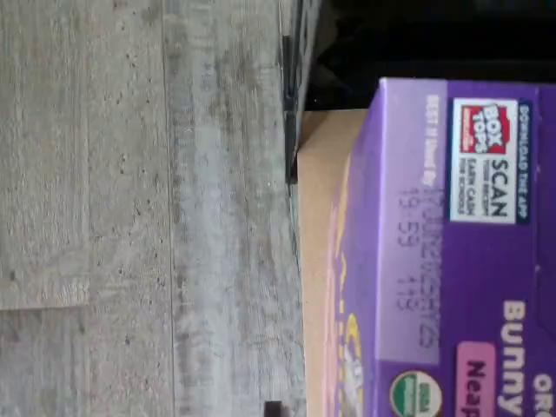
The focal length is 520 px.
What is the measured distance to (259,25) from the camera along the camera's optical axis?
0.392 meters

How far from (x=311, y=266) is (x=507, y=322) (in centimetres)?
20.3

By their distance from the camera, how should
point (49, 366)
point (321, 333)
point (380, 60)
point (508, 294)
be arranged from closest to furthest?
point (508, 294) < point (380, 60) < point (321, 333) < point (49, 366)

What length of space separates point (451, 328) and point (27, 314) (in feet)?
1.113

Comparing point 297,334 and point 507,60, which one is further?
point 297,334

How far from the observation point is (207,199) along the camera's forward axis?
1.241 ft

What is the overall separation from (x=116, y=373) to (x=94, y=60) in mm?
224

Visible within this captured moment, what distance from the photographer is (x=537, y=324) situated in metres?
0.102

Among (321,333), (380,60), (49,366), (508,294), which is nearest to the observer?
(508,294)

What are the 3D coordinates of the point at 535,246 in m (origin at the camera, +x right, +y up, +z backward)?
(0.049, -0.006, -0.103)

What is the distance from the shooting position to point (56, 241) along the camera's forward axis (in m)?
0.371

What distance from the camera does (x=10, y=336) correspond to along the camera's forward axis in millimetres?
364

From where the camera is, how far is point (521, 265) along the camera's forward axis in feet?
0.339

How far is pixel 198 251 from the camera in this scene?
37.4 cm

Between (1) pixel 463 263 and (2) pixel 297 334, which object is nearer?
(1) pixel 463 263

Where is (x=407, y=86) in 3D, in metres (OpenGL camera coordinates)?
(0.025, 0.027, -0.108)

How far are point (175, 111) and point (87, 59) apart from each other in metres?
0.074

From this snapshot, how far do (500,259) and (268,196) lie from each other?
0.283 metres

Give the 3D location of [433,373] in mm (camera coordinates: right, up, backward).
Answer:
(29, -31, -104)

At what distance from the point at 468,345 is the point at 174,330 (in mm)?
293

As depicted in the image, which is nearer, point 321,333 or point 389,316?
point 389,316

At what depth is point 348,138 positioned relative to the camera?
1.015 feet

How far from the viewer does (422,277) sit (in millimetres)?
105
